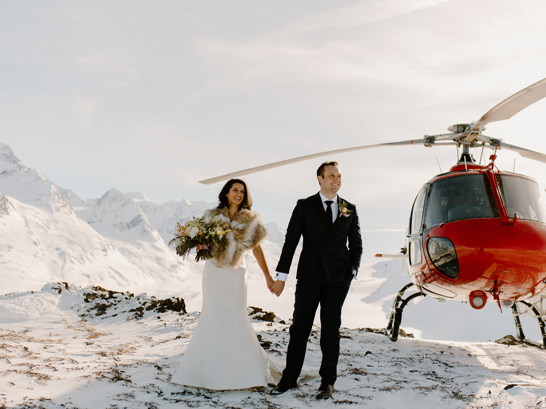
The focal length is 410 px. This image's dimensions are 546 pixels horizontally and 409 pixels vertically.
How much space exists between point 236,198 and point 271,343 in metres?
2.93

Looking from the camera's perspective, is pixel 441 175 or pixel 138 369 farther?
pixel 441 175

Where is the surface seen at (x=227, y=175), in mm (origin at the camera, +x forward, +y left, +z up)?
(6072, 677, 422)

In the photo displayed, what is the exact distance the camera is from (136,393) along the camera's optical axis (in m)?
4.14

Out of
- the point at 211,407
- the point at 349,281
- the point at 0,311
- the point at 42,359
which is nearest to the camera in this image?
the point at 211,407

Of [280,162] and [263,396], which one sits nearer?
[263,396]

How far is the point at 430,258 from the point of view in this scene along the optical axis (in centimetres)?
597

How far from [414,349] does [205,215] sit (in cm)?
479

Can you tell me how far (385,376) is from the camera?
16.8 feet

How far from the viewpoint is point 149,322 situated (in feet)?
31.2

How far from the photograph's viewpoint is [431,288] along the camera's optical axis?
20.9 ft

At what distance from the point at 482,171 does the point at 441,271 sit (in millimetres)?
1640

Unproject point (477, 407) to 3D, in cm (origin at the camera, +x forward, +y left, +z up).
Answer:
(392, -201, -199)

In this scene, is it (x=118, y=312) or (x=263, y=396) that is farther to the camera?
(x=118, y=312)

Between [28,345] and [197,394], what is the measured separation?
3997mm

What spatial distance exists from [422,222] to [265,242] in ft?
9.23

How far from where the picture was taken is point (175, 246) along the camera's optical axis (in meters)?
4.94

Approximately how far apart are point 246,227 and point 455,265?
2.92 meters

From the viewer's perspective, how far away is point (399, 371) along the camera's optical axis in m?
5.51

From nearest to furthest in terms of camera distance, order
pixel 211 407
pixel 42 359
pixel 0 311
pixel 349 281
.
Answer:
pixel 211 407, pixel 349 281, pixel 42 359, pixel 0 311

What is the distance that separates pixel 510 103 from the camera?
525cm

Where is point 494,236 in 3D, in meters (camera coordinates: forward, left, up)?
(5.17, -2.86, -0.41)

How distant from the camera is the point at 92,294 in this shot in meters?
11.8
